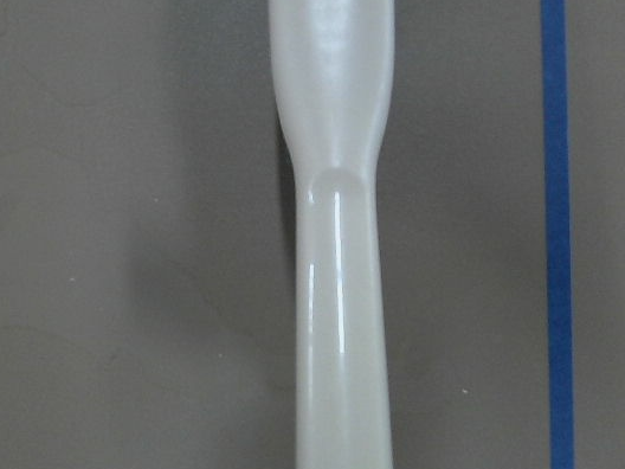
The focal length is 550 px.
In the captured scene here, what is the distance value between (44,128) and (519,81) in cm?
20.0

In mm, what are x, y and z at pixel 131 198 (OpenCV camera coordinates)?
(-76, -15, 229)

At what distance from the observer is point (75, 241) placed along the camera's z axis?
0.752 feet

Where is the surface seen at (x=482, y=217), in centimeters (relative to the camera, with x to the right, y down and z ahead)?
(7.1, -0.7, 23.3)

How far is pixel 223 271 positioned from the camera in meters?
0.231

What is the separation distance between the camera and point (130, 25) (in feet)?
0.747

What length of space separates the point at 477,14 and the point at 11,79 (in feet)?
0.649

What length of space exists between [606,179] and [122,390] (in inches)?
8.80

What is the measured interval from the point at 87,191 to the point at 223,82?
0.242 ft

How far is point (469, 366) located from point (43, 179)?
0.647 ft

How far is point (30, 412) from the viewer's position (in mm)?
230

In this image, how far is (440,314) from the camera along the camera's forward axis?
233mm

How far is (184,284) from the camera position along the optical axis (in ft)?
0.756

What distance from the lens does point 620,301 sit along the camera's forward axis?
23.5 centimetres

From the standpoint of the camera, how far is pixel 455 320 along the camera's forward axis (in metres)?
0.233

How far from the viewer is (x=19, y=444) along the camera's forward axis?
230 millimetres

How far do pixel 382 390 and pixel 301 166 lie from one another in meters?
0.067

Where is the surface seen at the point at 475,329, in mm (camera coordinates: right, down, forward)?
(69, 40, 234)
